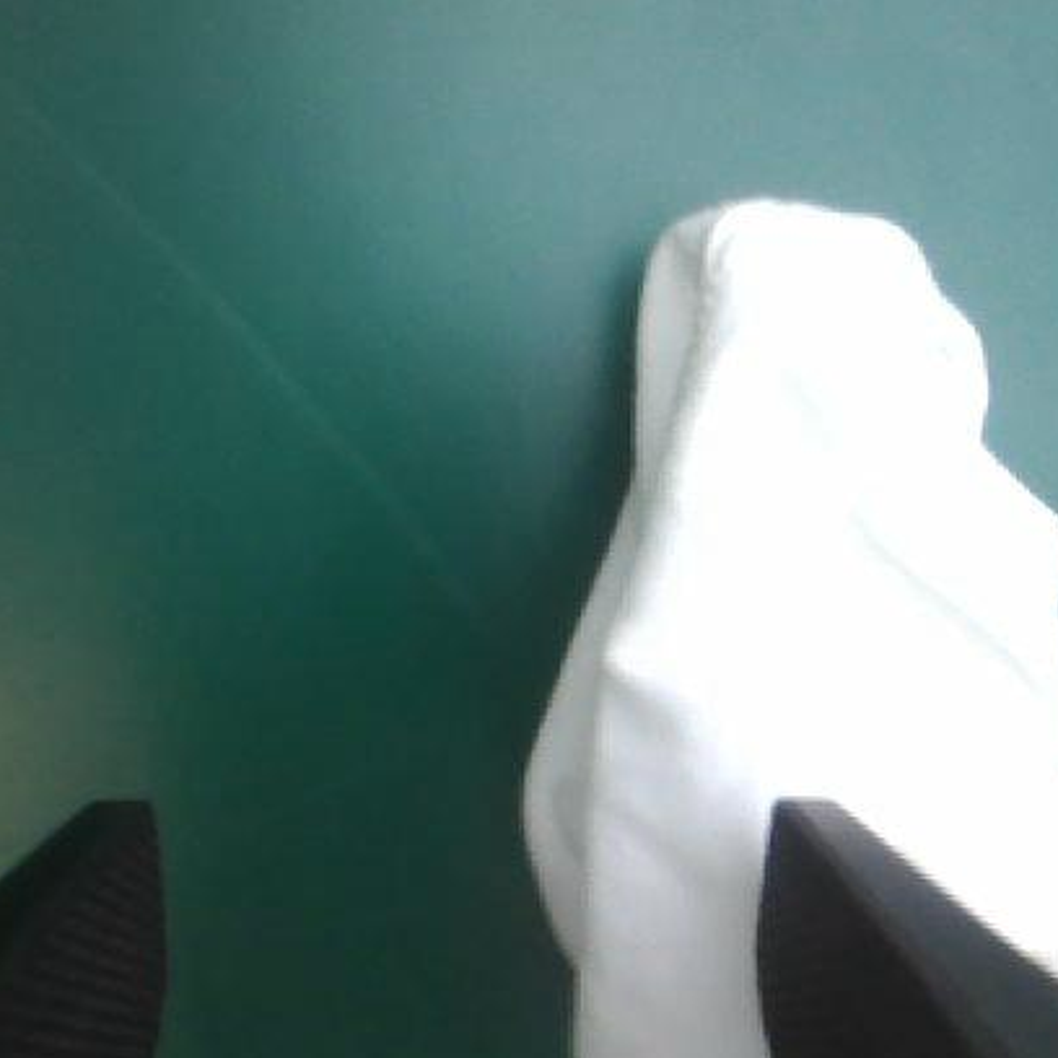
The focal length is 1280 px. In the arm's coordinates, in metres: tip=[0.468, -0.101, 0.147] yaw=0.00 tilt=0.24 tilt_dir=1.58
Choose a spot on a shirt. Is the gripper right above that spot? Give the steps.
Shirt: pixel (807, 667)
Where the gripper would land: (470, 707)
Gap right in the image ≈ 0.036 m
Gap up in the image ≈ 0.016 m
Image right, in the arm's axes = (cos(yaw), sin(yaw)) = (cos(0.00), sin(0.00)) = (1.000, 0.000)
Image up, in the arm's axes = (-sin(yaw), cos(yaw)) = (0.000, 1.000)
Move = gap right · image right + gap up · image up = 0.036 · (1.000, 0.000) + 0.016 · (0.000, 1.000) = (0.036, 0.016) m
Goal = tip + move = (0.468, -0.101) + (0.036, 0.016) = (0.504, -0.085) m
Length of the move = √(0.036² + 0.016²) = 0.039 m
Lined up (within 0.02 m)? 0.039 ≥ 0.02, so no
